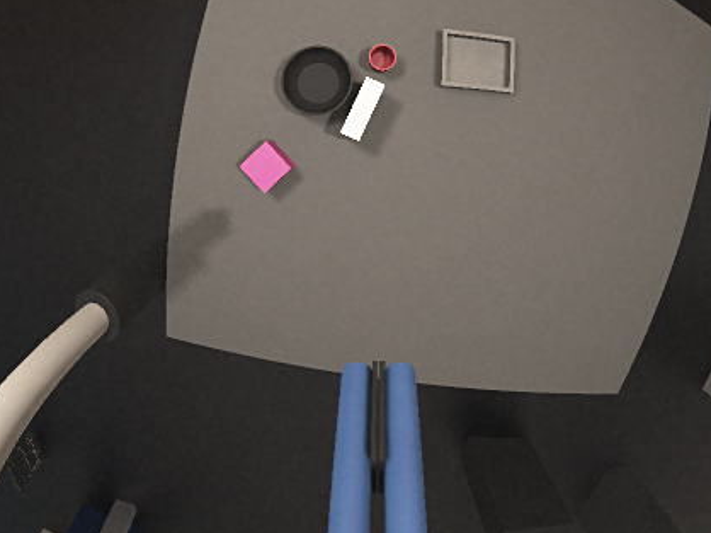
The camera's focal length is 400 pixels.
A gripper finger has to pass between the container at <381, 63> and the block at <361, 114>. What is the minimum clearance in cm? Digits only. 1.7
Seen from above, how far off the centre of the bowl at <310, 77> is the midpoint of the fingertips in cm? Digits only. 14.9
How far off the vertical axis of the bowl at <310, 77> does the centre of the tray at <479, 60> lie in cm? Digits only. 19.7
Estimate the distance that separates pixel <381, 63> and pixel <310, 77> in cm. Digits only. 8.8
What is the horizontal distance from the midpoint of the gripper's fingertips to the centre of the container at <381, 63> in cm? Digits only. 17.1
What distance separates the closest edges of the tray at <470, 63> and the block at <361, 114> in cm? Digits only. 7.2
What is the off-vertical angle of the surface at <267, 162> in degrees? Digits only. 89
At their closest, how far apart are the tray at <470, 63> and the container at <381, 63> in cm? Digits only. 5.8
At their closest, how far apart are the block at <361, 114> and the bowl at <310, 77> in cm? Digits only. 1.0
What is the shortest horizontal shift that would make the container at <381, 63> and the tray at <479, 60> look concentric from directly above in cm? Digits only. 12.0
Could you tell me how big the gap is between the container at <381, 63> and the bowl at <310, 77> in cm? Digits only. 2.3
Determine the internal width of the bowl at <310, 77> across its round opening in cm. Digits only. 7.8
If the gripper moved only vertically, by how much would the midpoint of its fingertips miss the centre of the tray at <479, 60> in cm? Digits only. 22.8
